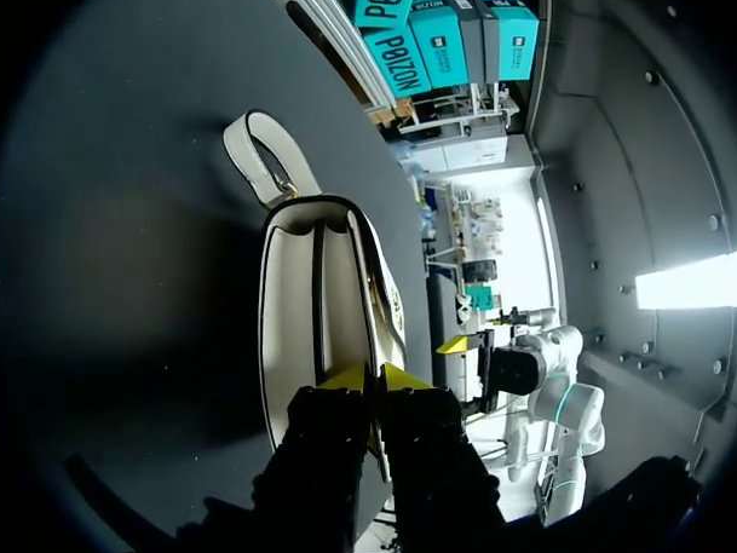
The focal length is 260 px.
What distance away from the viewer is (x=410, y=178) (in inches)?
159.03

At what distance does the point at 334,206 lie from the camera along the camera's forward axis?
0.127m

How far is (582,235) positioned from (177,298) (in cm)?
561.6

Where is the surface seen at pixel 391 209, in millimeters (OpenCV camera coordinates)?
(45, -132, 495)

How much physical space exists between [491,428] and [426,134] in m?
5.168

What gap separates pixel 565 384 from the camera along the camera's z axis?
0.367m

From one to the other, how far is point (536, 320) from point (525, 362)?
1118 millimetres

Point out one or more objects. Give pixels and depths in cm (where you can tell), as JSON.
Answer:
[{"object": "bag", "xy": [316, 315], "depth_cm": 12.3}, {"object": "strap", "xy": [260, 156]}]

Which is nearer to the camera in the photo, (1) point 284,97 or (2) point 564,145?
(1) point 284,97

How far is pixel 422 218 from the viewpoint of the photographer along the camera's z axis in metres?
3.849

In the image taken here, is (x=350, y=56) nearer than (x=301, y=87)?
No

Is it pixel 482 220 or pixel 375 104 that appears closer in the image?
pixel 375 104

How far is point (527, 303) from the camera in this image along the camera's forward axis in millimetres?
4414

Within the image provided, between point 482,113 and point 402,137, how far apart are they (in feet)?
4.292

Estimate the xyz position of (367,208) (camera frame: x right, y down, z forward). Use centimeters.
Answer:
(-0.2, -10.0, 36.9)

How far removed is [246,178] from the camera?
0.461ft

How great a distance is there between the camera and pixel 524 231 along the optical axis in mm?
4580

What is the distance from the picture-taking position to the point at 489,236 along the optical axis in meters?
4.796
